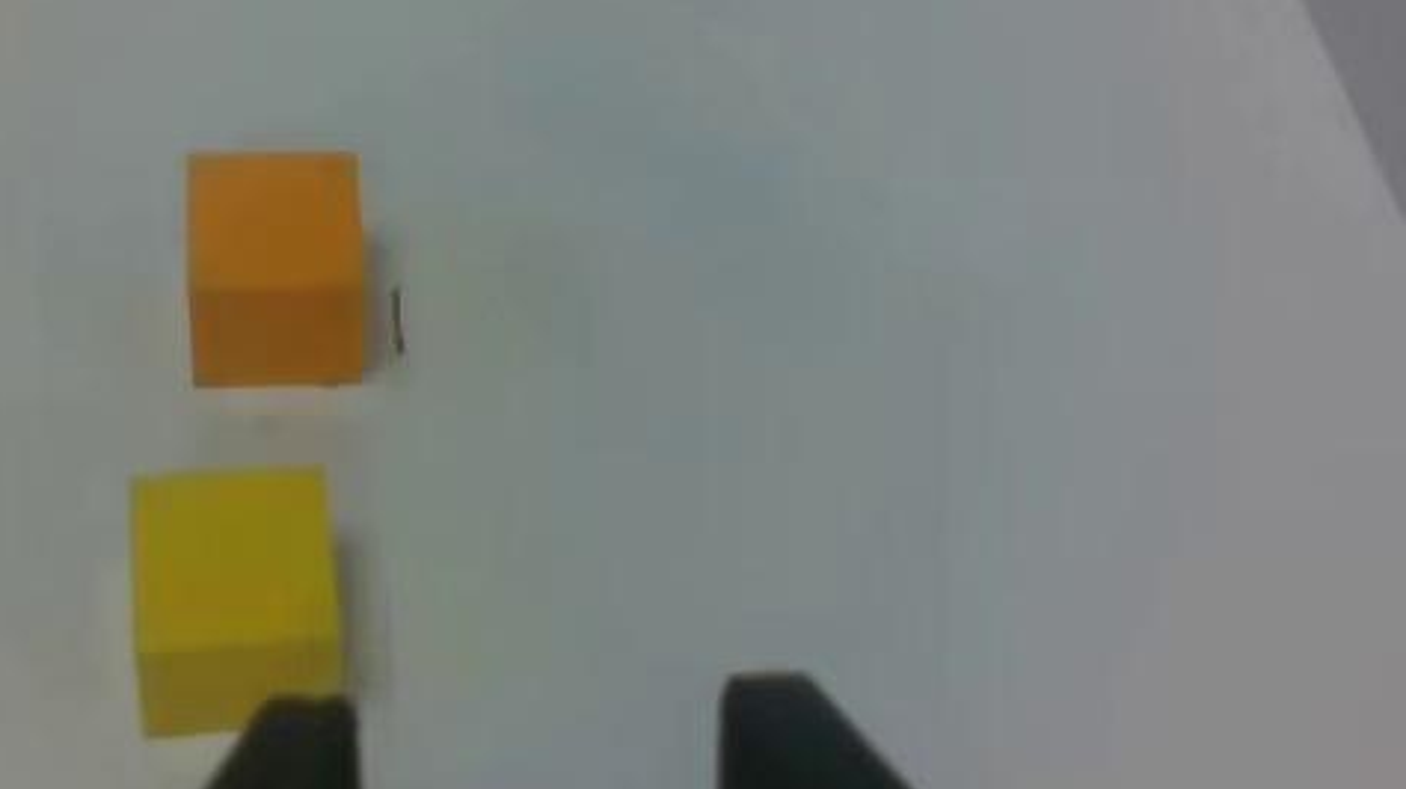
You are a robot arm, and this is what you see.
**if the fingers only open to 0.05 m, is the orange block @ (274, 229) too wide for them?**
no

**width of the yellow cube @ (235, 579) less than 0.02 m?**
no

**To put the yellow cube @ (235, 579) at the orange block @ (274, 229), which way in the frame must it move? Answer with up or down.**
up

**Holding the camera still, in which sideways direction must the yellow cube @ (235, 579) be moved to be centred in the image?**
right

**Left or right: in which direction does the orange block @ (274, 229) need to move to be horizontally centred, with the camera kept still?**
right

